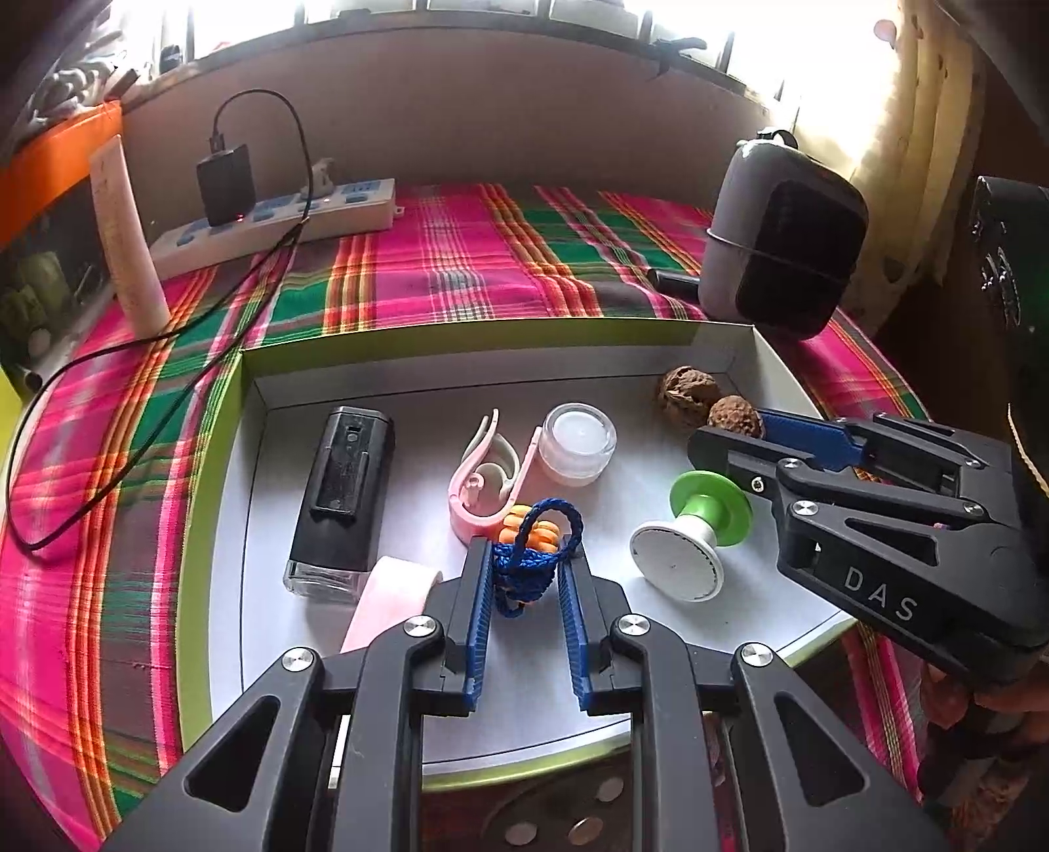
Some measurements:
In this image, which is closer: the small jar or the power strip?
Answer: small jar
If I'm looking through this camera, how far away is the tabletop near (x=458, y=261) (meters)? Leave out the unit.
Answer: 0.250
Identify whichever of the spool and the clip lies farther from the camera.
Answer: clip
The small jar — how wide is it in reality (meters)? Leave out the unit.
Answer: 0.027
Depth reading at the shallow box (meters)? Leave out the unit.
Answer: 0.110
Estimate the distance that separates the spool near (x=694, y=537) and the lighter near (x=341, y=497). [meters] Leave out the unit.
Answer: 0.104
